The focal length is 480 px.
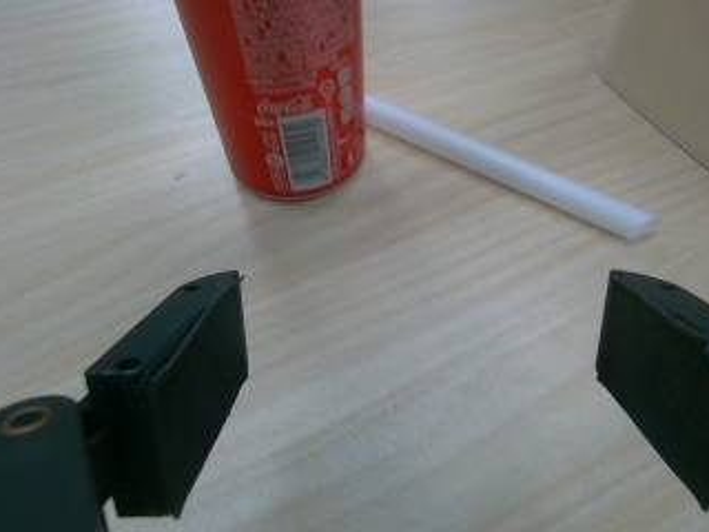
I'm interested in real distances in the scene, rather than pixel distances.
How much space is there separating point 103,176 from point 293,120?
0.319ft

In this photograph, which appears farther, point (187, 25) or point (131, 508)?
point (187, 25)

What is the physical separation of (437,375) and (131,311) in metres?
0.104

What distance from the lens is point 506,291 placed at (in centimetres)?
16.5

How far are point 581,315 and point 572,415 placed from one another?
35 millimetres

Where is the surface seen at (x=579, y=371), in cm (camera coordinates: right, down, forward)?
(7.1, 3.3, 14.7)

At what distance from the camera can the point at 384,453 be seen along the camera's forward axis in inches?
5.36

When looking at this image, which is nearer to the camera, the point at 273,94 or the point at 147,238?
the point at 273,94

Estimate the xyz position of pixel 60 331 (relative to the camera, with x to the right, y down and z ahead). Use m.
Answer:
(-0.096, 0.022, 0.163)

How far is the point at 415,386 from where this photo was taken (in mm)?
147

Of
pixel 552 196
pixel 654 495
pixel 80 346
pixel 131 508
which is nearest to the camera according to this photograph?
pixel 131 508

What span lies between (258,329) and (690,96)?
19.5cm

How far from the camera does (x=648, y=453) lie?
0.132m

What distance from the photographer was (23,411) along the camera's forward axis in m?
0.064

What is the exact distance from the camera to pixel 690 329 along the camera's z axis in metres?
0.070

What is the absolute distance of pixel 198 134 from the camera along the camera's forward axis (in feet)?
0.712

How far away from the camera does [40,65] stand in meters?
0.252

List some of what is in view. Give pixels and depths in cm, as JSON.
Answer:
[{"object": "white straw", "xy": [512, 169], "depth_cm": 18.8}, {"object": "red soda can", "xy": [280, 89], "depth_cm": 14.6}]
